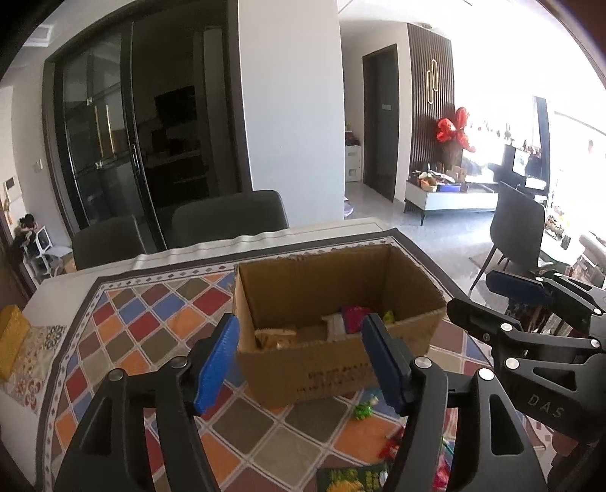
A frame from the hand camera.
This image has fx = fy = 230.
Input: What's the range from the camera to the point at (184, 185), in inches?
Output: Around 111.2 in.
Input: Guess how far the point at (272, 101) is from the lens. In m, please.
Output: That's 1.098 m.
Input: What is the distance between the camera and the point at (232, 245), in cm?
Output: About 65.8 cm from the camera.
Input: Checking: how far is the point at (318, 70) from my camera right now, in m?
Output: It's about 1.034 m away.
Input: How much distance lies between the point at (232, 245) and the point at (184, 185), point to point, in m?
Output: Estimated: 2.754 m.
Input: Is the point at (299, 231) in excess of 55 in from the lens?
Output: No.
